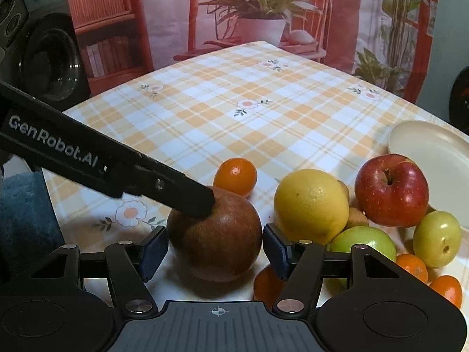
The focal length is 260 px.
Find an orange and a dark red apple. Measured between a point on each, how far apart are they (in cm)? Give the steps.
Orange: at (237, 174), depth ≈ 21.1 cm
Dark red apple: at (218, 247), depth ≈ 12.4 cm
Difference in the image plane ≈ 3.9 cm
Depth difference = 21.1 - 12.4 = 8.7 cm
Straight-line distance = √(difference in the image plane² + depth difference²) = √(3.9² + 8.7²) = 9.5 cm
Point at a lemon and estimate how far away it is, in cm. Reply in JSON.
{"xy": [310, 202], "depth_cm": 15.9}
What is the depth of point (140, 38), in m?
0.62
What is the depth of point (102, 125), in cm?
34.3
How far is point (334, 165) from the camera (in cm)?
25.4
